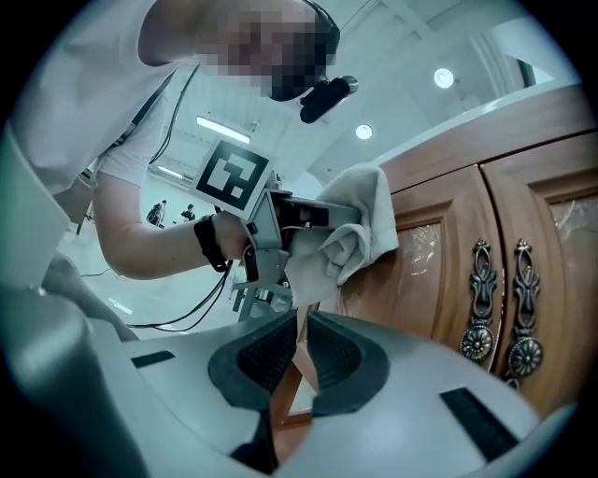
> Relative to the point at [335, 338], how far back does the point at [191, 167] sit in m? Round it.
Approx. 3.86 m
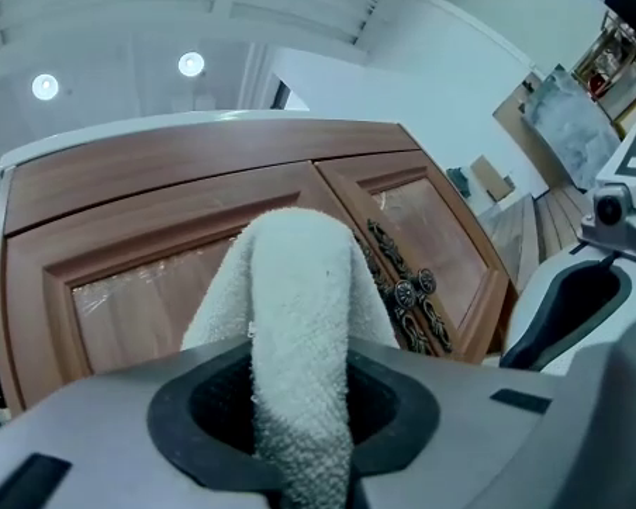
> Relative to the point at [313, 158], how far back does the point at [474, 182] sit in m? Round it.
Approx. 1.74 m
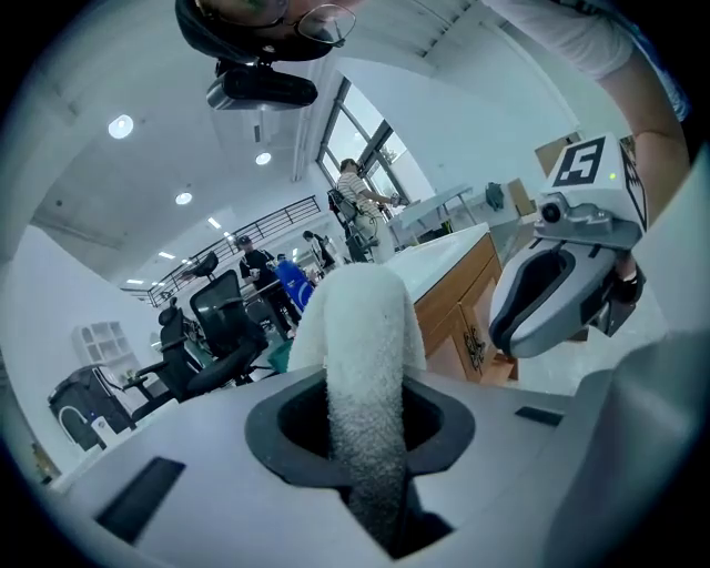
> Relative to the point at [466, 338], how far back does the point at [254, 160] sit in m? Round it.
Approx. 4.04 m
